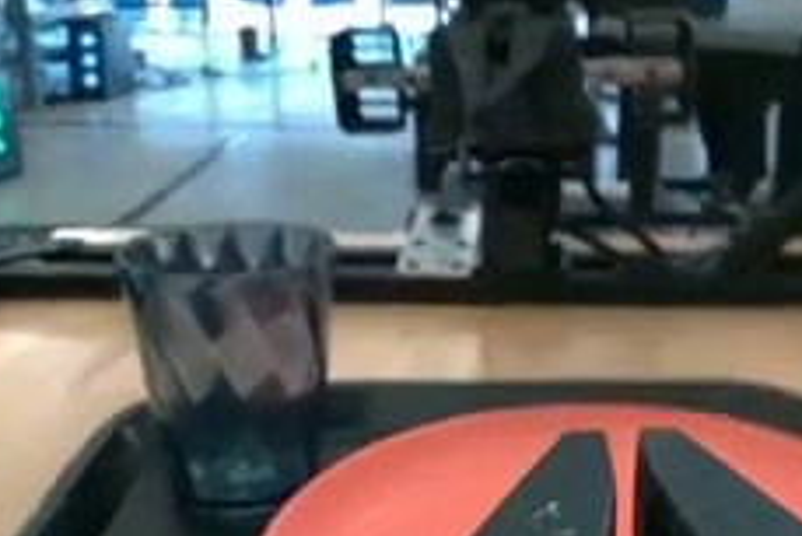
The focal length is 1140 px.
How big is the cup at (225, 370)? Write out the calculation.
Physical size ≈ 13.3 cm
Edges: (225, 225), (225, 520)
Apparent size = 520 - 225 = 295 px
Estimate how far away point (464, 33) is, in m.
0.57
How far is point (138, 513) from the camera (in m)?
0.50
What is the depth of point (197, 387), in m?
0.47
